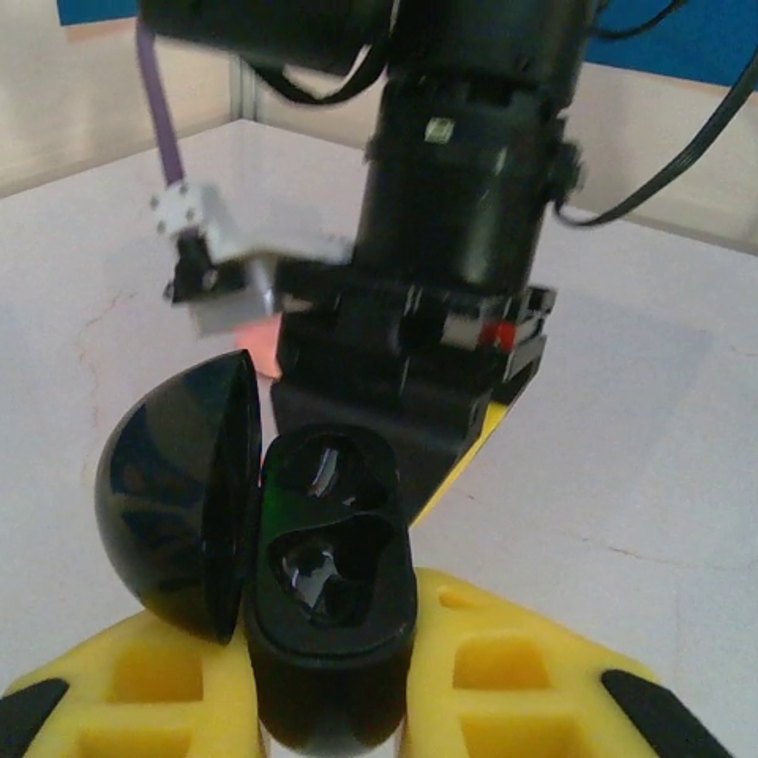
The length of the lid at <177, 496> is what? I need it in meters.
0.030 meters.

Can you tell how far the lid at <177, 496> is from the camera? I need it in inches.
The depth is 2.5 inches.

